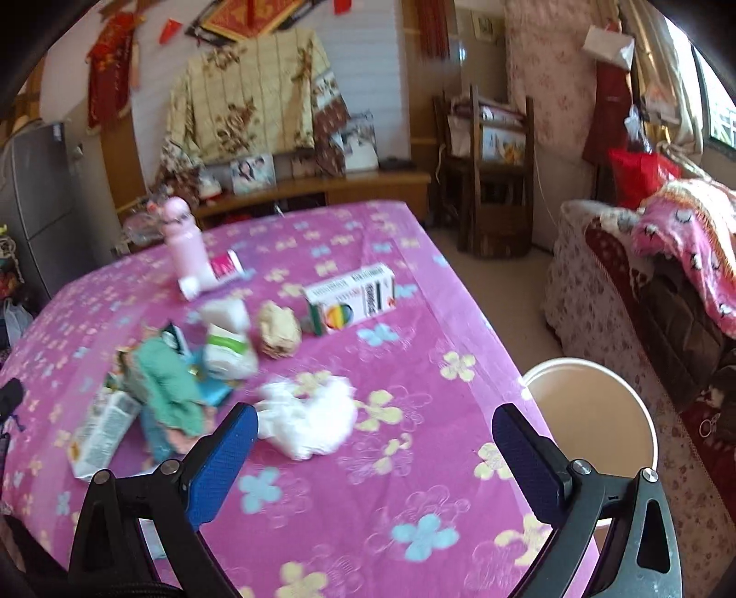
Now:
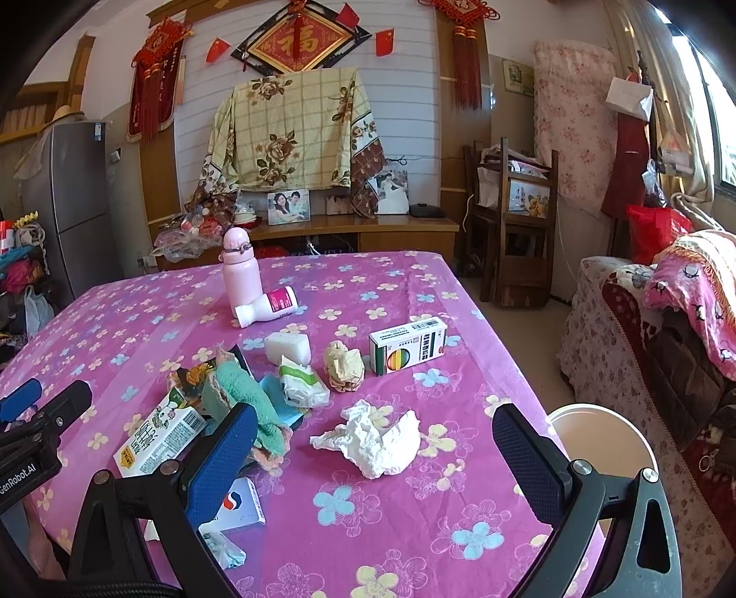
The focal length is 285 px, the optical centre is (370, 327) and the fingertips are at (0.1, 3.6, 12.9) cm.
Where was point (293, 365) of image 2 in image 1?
[225, 333]
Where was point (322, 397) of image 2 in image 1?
[248, 366]
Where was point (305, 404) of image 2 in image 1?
[229, 375]
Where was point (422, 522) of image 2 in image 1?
[355, 512]
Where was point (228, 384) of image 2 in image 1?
[148, 362]
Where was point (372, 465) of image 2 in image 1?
[296, 445]
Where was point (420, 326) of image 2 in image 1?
[361, 277]
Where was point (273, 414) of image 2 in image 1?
[194, 390]
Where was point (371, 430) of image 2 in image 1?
[295, 403]
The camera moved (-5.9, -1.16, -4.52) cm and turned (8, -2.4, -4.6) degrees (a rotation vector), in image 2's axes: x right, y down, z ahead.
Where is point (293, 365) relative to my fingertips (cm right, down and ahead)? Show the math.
Same point in image 1: (225, 333)
Lens distortion: too large to triangulate
Depth ≈ 33.2 cm
Right of the camera ≈ -9.4 cm
Down from the camera ≈ 4.6 cm
Offset = (right, down, depth) - fingertips = (-9.4, 4.6, 33.2) - (0.1, 3.6, 12.9) = (-9.5, 1.0, 20.3) cm
Would the fingertips close on that exact spot? no
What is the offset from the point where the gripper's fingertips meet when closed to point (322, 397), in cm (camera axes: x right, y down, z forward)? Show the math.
Same point in image 1: (248, 366)
Lens distortion: too large to triangulate
Depth ≈ 30.1 cm
Right of the camera ≈ -5.3 cm
Down from the camera ≈ 7.7 cm
Offset = (right, down, depth) - fingertips = (-5.3, 7.7, 30.1) - (0.1, 3.6, 12.9) = (-5.4, 4.1, 17.2) cm
Would the fingertips close on that exact spot? no
